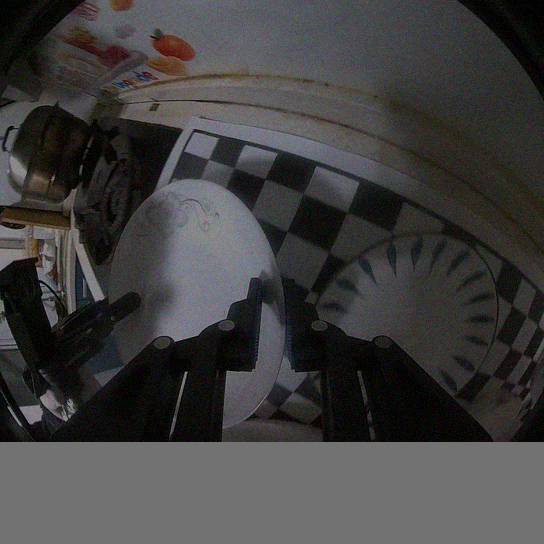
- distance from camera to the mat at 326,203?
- The mat at 326,203 sits about 19.1 cm away.
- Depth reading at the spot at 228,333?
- Roughly 7.3 cm from the viewpoint.
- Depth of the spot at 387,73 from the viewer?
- Maybe 9.9 cm.
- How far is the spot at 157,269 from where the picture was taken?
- 19.5 cm from the camera.
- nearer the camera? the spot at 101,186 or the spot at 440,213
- That would be the spot at 440,213.
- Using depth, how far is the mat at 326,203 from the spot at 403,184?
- Close to 7.6 cm.
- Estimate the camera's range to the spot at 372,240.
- The depth is 17.2 cm.
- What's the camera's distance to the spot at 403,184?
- That's 16.1 cm.
